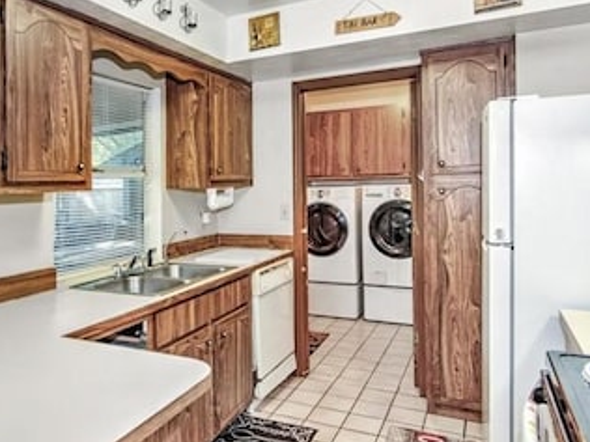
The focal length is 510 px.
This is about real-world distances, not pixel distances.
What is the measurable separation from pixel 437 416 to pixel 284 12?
254 cm

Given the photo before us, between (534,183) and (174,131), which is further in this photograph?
(174,131)

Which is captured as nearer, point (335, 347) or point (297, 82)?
point (297, 82)

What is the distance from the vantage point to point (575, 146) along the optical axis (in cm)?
213

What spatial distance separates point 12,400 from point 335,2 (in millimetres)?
2574

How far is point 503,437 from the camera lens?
227cm

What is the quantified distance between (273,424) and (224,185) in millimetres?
1477

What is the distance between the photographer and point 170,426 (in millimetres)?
1283

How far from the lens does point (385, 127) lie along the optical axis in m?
5.30

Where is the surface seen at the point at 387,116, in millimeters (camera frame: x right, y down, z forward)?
(856, -1060, 5307)

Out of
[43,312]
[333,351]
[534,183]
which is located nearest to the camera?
[43,312]

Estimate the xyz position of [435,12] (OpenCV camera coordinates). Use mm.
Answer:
(679, -1068, 2713)

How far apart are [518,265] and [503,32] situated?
143 cm

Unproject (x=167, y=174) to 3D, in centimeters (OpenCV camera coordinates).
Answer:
(-83, -30, 312)

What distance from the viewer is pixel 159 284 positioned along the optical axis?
2735 mm

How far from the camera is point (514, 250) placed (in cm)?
220

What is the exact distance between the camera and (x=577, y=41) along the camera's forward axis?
9.72 feet

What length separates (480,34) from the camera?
2.94m

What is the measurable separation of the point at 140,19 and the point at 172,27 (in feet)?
0.91

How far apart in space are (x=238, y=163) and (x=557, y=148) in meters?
1.94

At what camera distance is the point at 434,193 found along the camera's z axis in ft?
10.8

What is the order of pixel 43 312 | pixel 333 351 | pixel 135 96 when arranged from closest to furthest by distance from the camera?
pixel 43 312 → pixel 135 96 → pixel 333 351

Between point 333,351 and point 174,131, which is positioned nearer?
point 174,131
